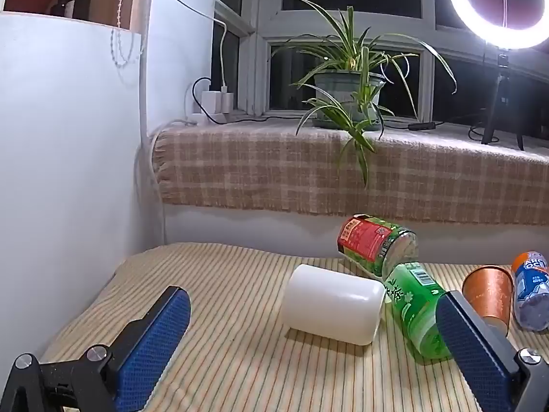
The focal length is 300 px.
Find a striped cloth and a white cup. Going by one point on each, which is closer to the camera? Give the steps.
Striped cloth: at (256, 409), depth ≈ 21.3 cm
White cup: at (329, 303), depth ≈ 28.2 cm
Depths: 21.3 < 28.2
Closer: striped cloth
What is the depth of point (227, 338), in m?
0.296
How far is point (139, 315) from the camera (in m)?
0.302
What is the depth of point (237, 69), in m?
1.086
